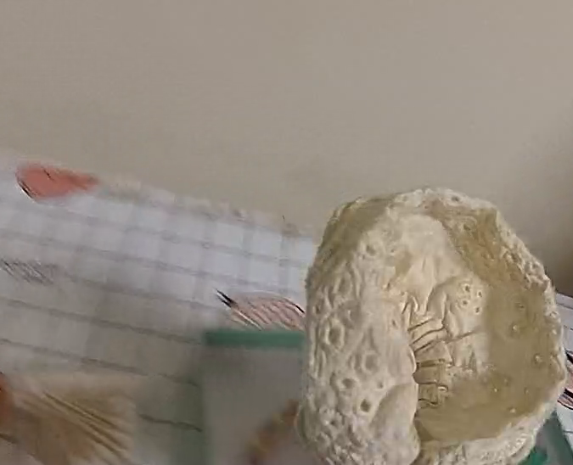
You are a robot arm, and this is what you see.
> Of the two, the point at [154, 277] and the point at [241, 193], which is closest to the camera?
The point at [154, 277] is closer.
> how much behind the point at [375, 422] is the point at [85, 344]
by 0.198 meters
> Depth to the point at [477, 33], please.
0.366 meters.
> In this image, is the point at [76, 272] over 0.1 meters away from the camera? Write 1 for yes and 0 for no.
1
